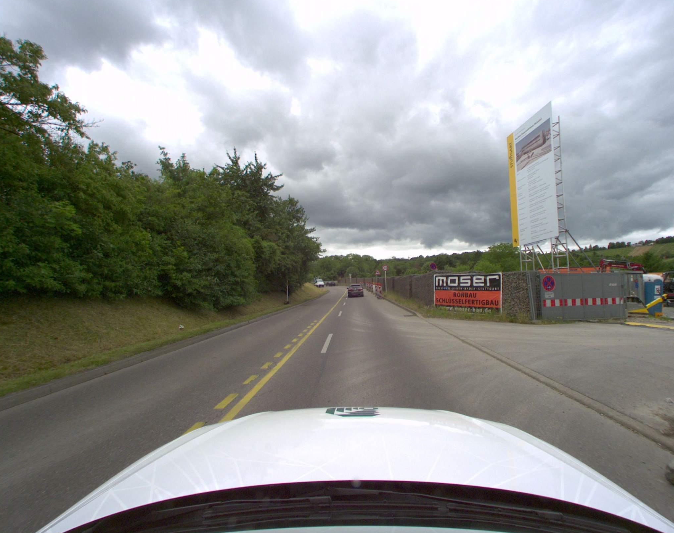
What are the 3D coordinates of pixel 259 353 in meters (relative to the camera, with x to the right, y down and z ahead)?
(-1.80, 2.01, 7.43)

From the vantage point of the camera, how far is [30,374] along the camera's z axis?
18.7ft

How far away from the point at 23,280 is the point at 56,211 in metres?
1.69

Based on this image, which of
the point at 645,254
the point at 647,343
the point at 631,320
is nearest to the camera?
the point at 647,343

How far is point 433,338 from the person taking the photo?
29.1 feet

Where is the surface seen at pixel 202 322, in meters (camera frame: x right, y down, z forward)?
(-5.40, 2.23, 13.06)

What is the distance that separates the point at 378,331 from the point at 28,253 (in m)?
8.86

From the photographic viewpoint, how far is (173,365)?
6485 millimetres

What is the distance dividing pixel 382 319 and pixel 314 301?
60.8 feet

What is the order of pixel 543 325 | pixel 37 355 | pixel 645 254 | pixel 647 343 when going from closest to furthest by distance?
pixel 37 355 < pixel 647 343 < pixel 543 325 < pixel 645 254

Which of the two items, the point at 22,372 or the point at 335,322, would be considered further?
the point at 335,322

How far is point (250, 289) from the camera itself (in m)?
17.2

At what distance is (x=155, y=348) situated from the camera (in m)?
7.62

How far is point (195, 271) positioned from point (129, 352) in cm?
709

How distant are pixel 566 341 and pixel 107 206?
13.6 metres

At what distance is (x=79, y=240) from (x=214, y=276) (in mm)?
6396

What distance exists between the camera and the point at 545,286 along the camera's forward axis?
11.7 m

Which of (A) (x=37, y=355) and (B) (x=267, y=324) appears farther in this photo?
(B) (x=267, y=324)

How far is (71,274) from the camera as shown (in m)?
8.39

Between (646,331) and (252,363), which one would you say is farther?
(646,331)

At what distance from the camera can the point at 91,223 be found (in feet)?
29.4

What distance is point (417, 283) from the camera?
20120 mm

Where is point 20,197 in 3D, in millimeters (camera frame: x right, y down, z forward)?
(-7503, -1601, 8006)
